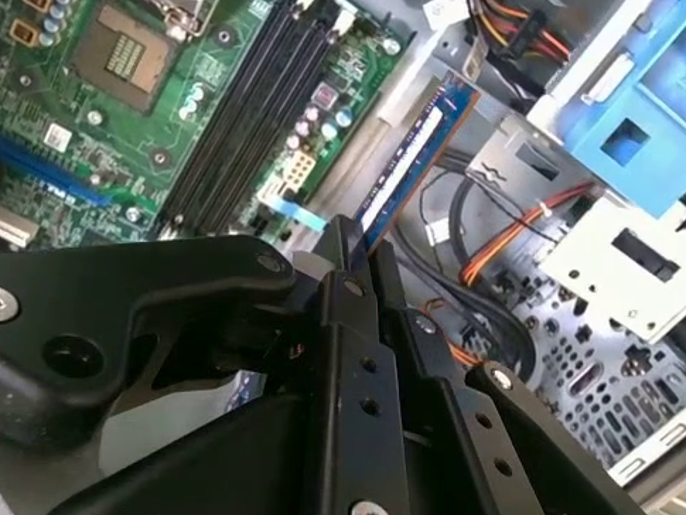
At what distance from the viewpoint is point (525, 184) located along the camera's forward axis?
283 millimetres

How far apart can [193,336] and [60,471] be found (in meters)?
0.037

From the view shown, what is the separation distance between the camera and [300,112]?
0.299 meters

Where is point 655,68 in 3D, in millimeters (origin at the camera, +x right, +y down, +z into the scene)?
(87, -53, 157)

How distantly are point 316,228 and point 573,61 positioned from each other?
186 mm

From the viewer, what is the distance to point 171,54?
28.6 cm

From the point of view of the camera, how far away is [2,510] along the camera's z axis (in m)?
0.058

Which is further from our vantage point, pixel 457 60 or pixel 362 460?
pixel 457 60

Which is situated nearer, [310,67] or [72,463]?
[72,463]

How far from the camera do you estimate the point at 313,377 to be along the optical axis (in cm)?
9.1

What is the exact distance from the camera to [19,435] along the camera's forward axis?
0.209 ft

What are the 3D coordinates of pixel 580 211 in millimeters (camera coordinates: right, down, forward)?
(126, -24, 298)

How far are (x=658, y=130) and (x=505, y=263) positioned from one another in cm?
21.4

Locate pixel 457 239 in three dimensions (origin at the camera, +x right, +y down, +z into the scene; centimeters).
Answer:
(6.5, -1.0, 31.9)

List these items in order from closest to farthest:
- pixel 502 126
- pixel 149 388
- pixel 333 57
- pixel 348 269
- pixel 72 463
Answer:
pixel 72 463
pixel 149 388
pixel 348 269
pixel 502 126
pixel 333 57

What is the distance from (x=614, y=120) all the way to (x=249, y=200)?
0.209 meters

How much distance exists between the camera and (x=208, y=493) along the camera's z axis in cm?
6.4

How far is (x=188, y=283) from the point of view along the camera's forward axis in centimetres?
9.1

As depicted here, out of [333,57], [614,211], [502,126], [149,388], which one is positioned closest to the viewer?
[149,388]

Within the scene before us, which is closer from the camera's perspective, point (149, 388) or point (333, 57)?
point (149, 388)

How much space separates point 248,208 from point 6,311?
0.258 meters

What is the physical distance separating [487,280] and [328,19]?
0.619 feet

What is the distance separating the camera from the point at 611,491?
9.2 cm
